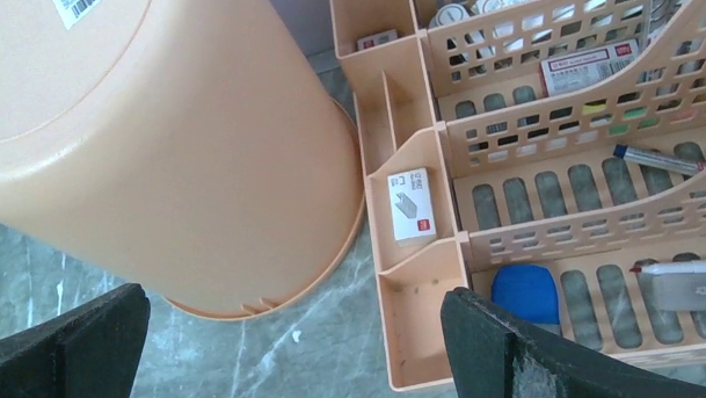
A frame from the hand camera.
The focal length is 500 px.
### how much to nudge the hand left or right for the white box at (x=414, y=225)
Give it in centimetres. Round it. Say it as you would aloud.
right eight centimetres

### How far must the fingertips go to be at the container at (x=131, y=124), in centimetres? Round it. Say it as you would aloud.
thirteen centimetres

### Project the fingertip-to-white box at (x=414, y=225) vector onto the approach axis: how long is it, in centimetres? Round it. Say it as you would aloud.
sixteen centimetres

